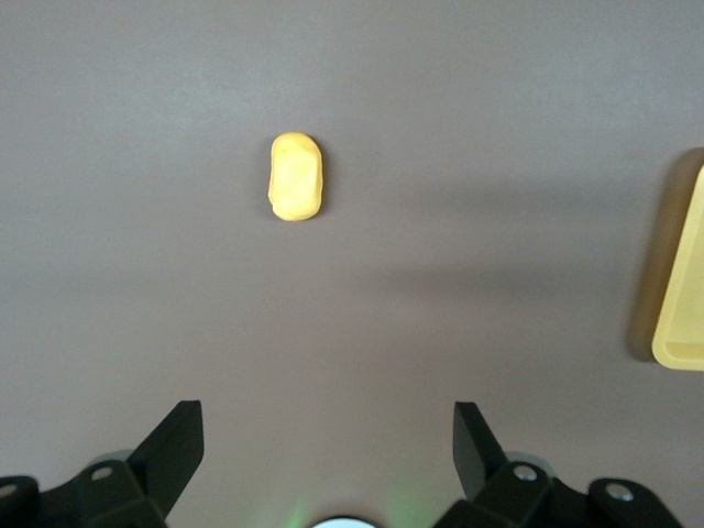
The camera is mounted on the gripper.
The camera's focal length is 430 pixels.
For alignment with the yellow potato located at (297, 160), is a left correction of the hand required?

Yes

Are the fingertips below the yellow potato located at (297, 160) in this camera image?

Yes.

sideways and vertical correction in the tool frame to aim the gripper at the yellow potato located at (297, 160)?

1.9 inches left, then 5.8 inches up.

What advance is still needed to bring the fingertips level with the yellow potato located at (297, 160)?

11.0 inches forward.

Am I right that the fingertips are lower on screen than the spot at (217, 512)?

No.

